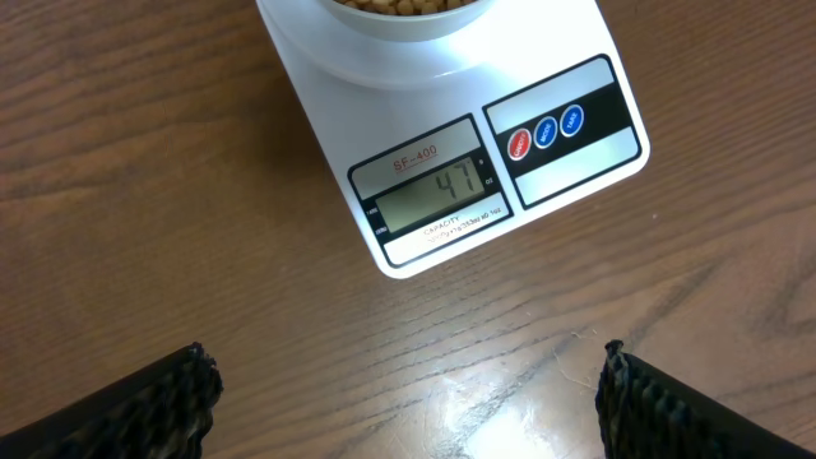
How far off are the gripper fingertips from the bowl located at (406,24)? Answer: Roughly 11.6 cm.
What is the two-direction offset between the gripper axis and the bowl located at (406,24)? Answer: Left 0.1 cm; up 7.3 cm.
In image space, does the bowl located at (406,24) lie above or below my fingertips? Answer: Above.
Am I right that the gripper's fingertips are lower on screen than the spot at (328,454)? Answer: No.
